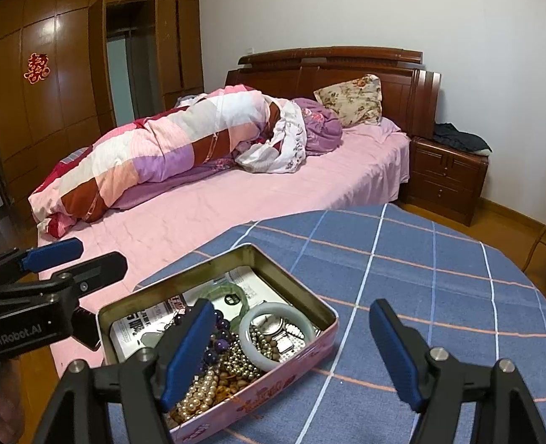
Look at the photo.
> What depth would a depth sensor at the camera report for the point at x=279, y=27, in cm? Round it.
Looks like 194 cm.
> Work out how far the point at x=117, y=197 is from the camera's viewpoint. I need it in cm. Round it.
Roughly 80 cm from the viewpoint.
> Along the viewing direction, how far away is the point at x=368, y=113, in cm? Round it.
It's 144 cm away.
> So which is further, the point at x=479, y=85 or the point at x=436, y=241?
I'd go with the point at x=479, y=85.
> Check: the point at x=233, y=60 nearer than 140 cm to camera?
Nope.
> the depth at the point at x=311, y=152, in cm? Round it.
The point at x=311, y=152 sits about 114 cm away.
